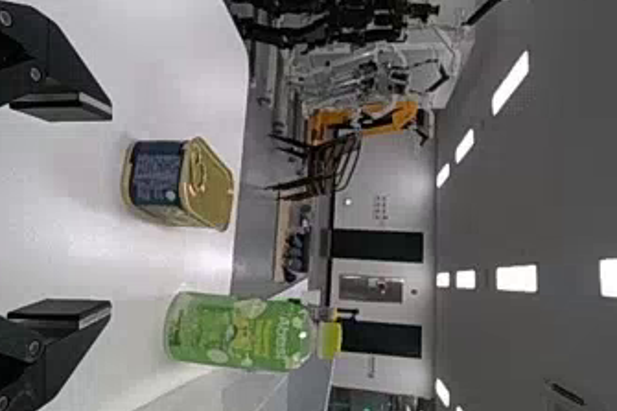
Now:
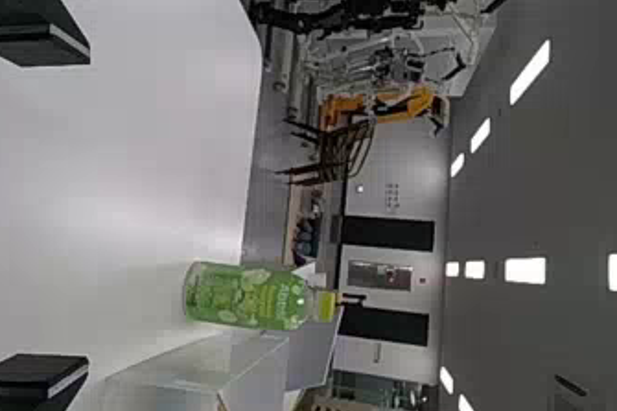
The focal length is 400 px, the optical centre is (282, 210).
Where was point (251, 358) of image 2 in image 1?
[247, 407]
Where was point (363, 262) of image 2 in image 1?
[354, 275]
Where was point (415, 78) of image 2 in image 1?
[399, 90]
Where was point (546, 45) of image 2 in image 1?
[524, 56]
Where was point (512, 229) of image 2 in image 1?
[501, 237]
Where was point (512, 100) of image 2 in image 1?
[495, 111]
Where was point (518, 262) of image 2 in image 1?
[508, 271]
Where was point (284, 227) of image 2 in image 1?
[273, 243]
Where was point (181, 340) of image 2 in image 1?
[164, 386]
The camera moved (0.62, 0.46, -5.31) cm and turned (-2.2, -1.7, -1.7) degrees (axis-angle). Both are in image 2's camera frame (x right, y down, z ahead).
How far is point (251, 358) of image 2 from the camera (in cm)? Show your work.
In image 1: (247, 407)
Lens distortion: small
With the camera's turn undone = (247, 407) rotated by (2.2, 1.7, 1.7) degrees = (254, 387)
Disparity in y = 387 − 358 = 29 px
Pixels from centre = 387 − 210 = 177 px
Depth = (focal length × move down − pixels from centre × move ahead) / disparity = (400 × 0.46 − 177 × (-5.31)) / 29 = (184 − (-939.87)) / 29 = 1123.87 / 29 = 38.8 cm
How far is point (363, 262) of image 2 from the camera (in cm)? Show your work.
In image 1: (354, 275)
Lens distortion: small
With the camera's turn undone = (354, 275) rotated by (2.2, 1.7, 1.7) degrees = (364, 262)
Disparity in x = 364 − 363 = 1 px, too small to triangulate
Depth ≈ 885.7 cm
